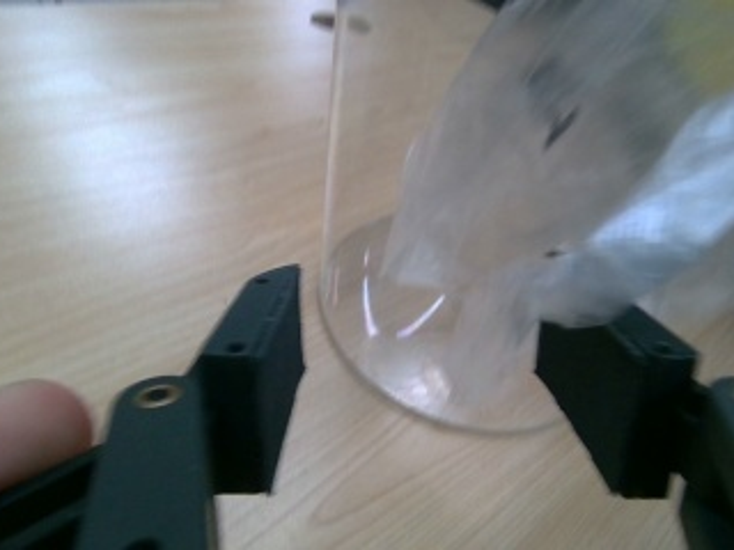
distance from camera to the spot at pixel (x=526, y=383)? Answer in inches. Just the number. 9
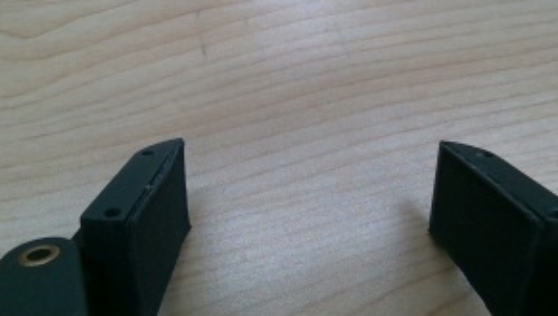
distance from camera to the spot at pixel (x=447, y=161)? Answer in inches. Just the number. 3
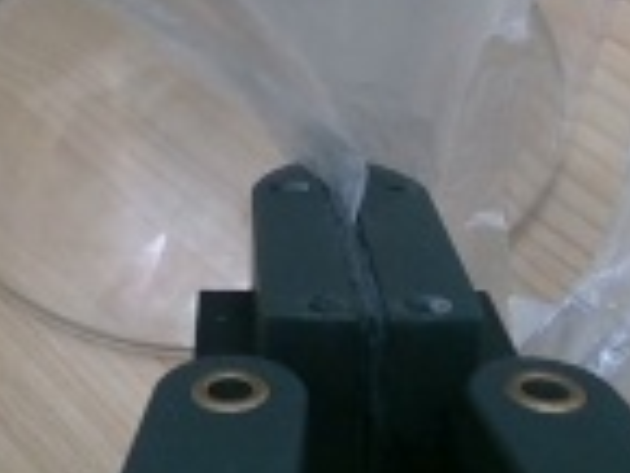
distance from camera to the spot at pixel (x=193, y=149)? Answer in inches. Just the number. 8
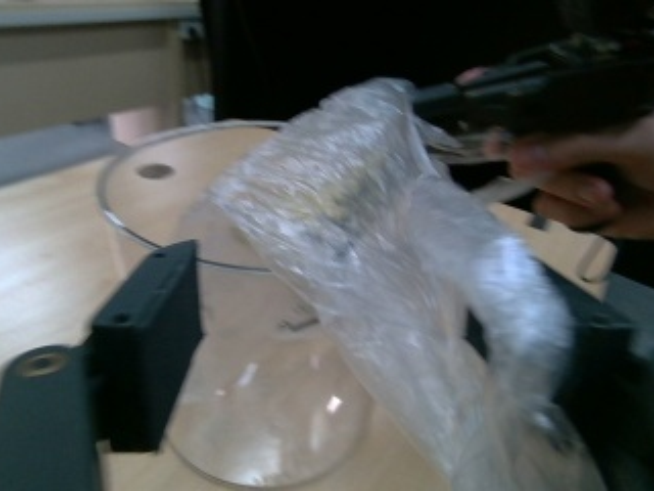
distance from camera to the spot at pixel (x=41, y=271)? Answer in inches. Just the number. 15
